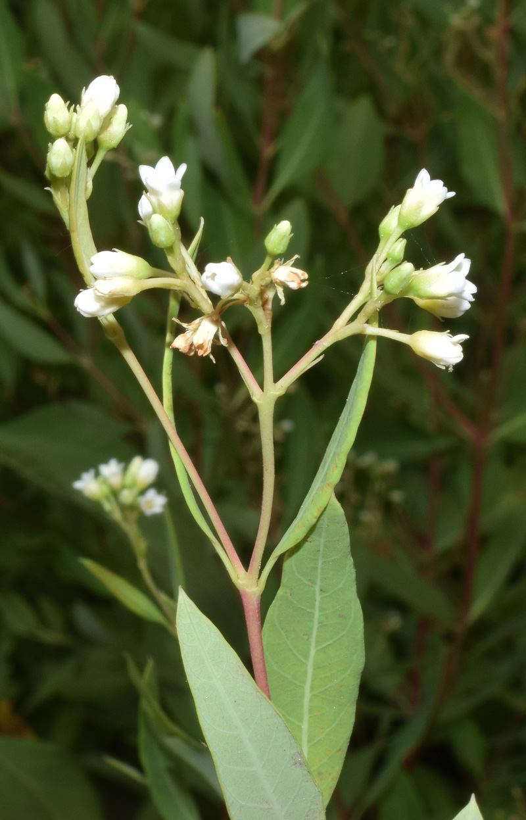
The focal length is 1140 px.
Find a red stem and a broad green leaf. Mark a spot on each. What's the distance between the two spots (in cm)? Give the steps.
Red stem: pixel (256, 638), depth ≈ 9.1 cm
Broad green leaf: pixel (317, 646), depth ≈ 9.5 cm
Difference across the image ≈ 0.5 cm
Depth difference = 9.5 - 9.1 = 0.4 cm
Distance = √(difference across the image² + depth difference²) = √(0.5² + 0.4²) = 0.6 cm
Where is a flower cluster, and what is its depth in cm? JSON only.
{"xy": [123, 487], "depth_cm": 15.6}
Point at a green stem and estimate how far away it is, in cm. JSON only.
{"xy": [177, 444], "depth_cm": 9.4}
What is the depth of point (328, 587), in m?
0.094
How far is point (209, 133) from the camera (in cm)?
18.6
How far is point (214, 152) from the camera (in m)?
0.189
